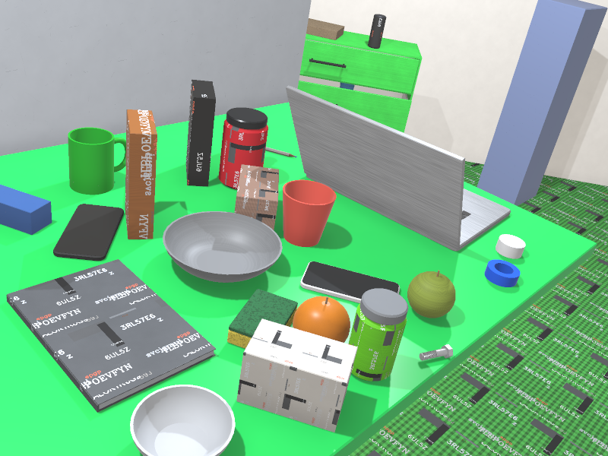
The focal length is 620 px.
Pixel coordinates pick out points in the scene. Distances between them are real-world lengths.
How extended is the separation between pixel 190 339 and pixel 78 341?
13.1 centimetres

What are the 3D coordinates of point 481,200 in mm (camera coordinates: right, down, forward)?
(363, -57, 1270)

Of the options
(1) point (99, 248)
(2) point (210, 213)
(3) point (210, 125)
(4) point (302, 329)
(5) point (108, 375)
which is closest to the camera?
(5) point (108, 375)

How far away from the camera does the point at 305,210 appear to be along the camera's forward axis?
0.98m

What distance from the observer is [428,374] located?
801 millimetres

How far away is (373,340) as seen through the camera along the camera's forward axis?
0.73m

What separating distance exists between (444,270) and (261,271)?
0.33 meters

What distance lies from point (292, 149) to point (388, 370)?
2.346ft

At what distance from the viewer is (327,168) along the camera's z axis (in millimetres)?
1186

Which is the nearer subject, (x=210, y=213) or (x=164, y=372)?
(x=164, y=372)

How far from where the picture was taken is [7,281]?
83.0cm

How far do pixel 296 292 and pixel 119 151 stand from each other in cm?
53.5

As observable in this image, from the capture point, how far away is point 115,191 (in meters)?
1.09

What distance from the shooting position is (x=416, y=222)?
1111 mm

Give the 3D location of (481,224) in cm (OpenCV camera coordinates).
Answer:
(33.5, -0.6, 117.3)

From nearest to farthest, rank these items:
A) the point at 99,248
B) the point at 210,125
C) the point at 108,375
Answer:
1. the point at 108,375
2. the point at 99,248
3. the point at 210,125

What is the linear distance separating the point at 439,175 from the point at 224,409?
51.5 centimetres

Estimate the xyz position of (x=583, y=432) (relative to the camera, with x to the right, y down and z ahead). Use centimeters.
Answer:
(88.9, 64.9, 197.5)

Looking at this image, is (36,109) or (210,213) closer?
(210,213)

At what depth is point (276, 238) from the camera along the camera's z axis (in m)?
0.95

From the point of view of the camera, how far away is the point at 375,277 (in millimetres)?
963

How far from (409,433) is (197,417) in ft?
4.35

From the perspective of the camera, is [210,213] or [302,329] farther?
[210,213]
